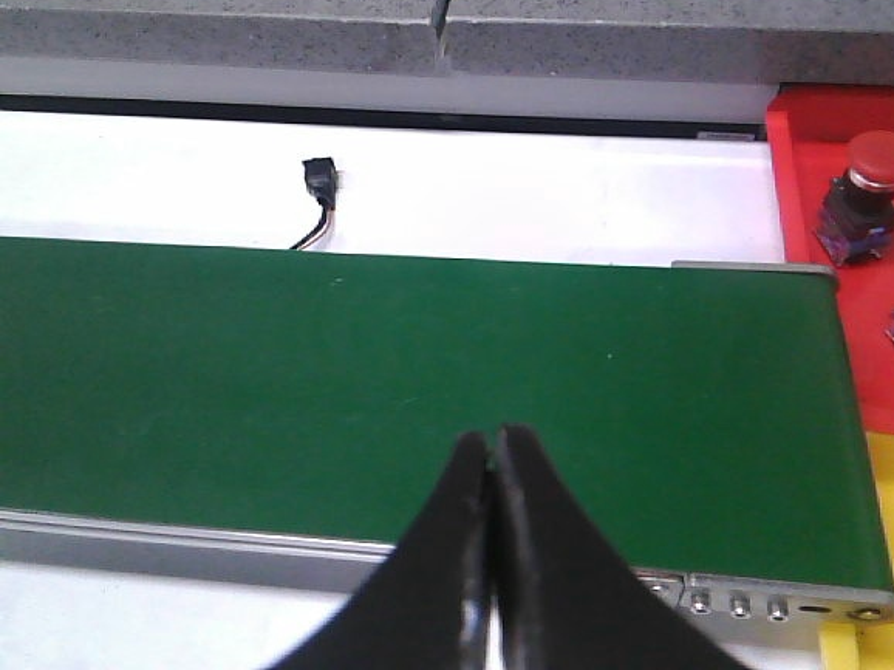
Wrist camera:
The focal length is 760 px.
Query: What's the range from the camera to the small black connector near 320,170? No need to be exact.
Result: around 0.52 m
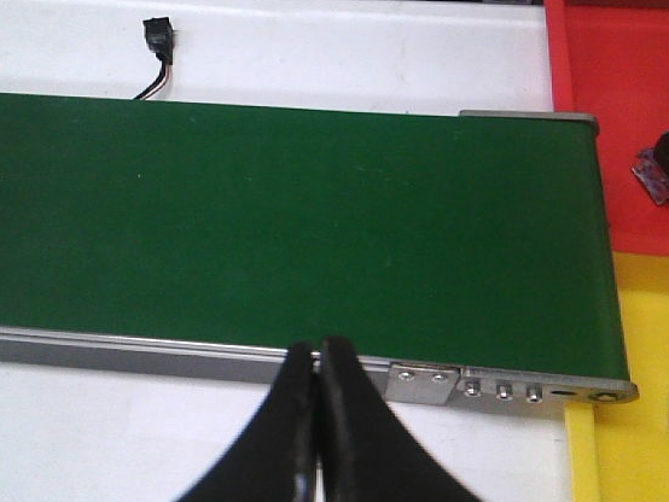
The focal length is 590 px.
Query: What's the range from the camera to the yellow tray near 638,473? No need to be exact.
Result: around 0.32 m
